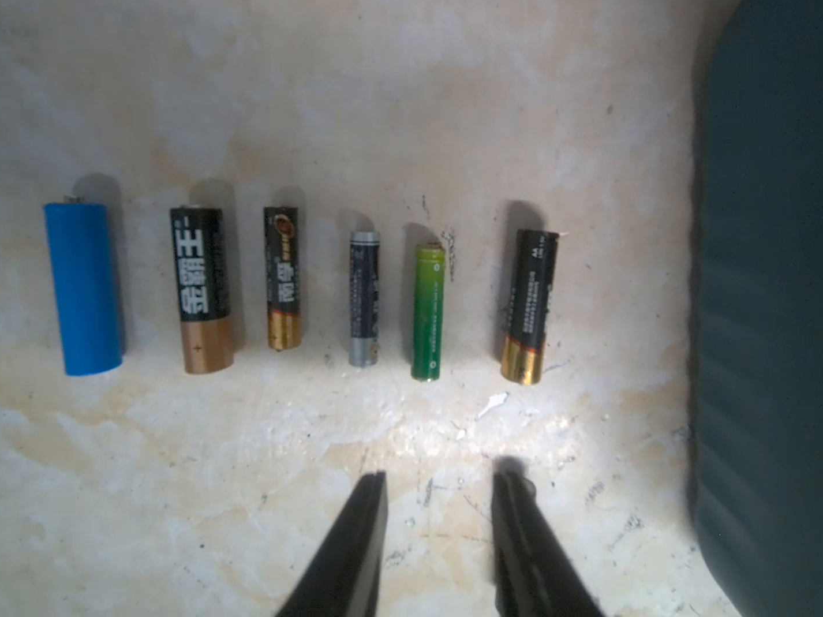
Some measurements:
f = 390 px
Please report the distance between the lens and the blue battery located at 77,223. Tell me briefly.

In camera coordinates, the blue battery located at 77,223 has a depth of 11.2 centimetres.

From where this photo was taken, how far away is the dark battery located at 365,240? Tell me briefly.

The depth of the dark battery located at 365,240 is 12.3 centimetres.

